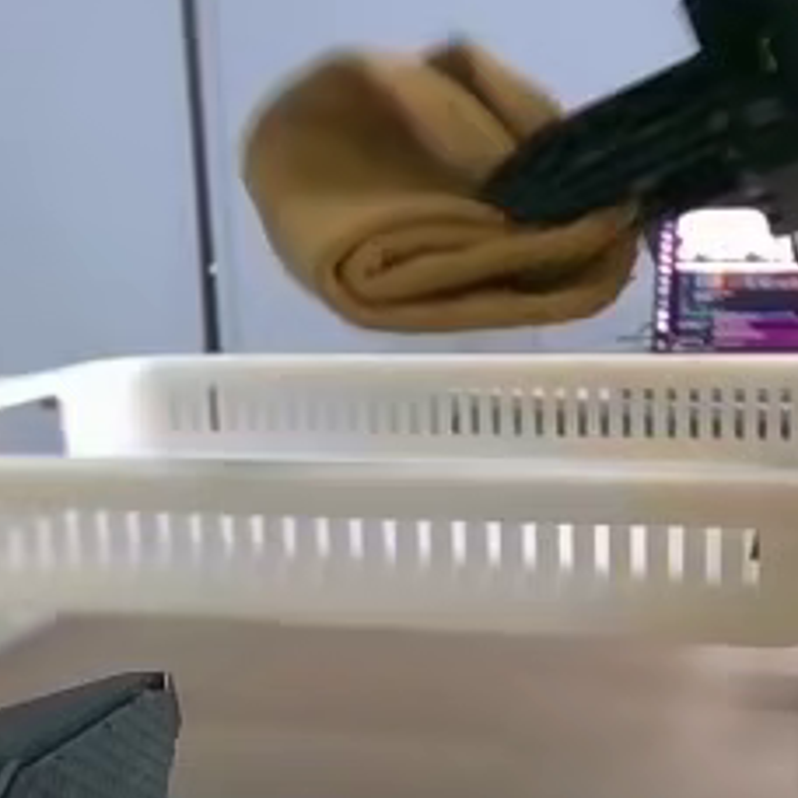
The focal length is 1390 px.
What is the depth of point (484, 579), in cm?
34.8
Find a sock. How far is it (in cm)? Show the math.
Pixel: (421, 190)
Edges: (430, 49), (452, 332)
Span in pixels = sqrt((452 - 430)**2 + (332 - 49)**2) = 284 px
Physical span ~ 7.2 cm
Depth = focal length * physical span / span in pixels = 1390 * 7.2 / 284 = 35.2 cm
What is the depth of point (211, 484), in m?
0.347
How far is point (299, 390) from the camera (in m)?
0.586
